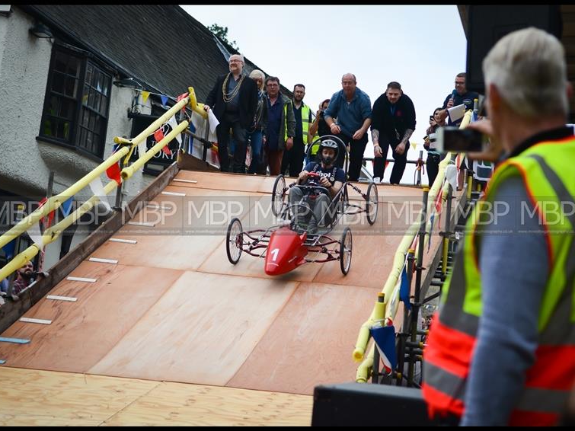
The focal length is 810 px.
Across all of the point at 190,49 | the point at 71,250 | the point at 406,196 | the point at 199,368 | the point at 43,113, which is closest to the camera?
the point at 199,368

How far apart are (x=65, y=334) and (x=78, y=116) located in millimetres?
9274

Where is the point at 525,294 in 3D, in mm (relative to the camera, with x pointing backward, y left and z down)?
(-2015, -593, 196)

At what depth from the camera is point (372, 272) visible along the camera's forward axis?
10.0m

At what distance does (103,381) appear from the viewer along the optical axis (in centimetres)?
736

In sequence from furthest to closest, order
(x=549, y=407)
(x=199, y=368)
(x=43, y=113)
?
(x=43, y=113) > (x=199, y=368) > (x=549, y=407)

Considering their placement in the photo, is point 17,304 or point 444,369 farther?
point 17,304

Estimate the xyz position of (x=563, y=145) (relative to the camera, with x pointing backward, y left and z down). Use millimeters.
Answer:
(-2198, -748, -191)

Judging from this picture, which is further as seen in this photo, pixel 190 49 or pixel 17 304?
pixel 190 49

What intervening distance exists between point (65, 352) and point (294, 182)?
16.9 feet

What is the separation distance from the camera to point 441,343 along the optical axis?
7.50ft

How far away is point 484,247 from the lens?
217 centimetres

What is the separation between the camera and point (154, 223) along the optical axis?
11.8 meters

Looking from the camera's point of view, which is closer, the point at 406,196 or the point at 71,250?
the point at 71,250

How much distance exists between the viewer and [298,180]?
1103cm

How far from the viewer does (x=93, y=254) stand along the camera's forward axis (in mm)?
10664

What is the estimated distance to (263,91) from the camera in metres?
15.2

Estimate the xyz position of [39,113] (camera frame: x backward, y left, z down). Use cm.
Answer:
(-1600, 492, -203)

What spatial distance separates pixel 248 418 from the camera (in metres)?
6.28

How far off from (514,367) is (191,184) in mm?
11591

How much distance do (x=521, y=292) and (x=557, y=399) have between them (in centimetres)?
30

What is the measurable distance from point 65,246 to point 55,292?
8192mm

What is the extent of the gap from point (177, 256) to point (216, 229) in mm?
1136
